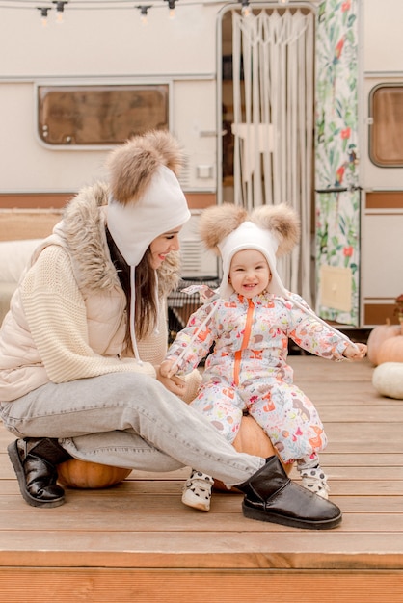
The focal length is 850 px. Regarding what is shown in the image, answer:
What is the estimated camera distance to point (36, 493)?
2.76m

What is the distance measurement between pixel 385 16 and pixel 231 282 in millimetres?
3943

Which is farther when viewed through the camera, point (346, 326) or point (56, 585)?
point (346, 326)

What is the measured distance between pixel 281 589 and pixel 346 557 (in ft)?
0.66

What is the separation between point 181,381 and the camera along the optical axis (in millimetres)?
3004

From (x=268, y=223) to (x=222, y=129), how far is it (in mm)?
3695

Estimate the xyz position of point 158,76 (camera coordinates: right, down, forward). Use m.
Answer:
(-0.32, -1.66, 6.23)

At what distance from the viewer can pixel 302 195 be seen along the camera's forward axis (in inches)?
266

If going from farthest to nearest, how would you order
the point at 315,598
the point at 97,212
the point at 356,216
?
1. the point at 356,216
2. the point at 97,212
3. the point at 315,598

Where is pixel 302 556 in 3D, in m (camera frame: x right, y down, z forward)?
(0.28, 0.70, 2.32)

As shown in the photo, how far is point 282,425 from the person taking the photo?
2893mm

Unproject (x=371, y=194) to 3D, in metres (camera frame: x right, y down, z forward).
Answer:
(1.27, -0.80, 6.32)

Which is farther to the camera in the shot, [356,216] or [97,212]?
[356,216]

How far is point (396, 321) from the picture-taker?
20.9 feet

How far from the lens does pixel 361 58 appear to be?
5.64 m

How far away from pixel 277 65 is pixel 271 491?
4.62 meters

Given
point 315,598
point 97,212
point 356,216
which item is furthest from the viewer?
point 356,216

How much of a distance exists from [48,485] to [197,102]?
410cm

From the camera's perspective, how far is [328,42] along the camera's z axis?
606 cm

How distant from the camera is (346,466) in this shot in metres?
3.24

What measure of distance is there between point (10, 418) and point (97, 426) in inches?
12.3

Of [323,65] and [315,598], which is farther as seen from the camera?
[323,65]

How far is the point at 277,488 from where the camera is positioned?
2600mm
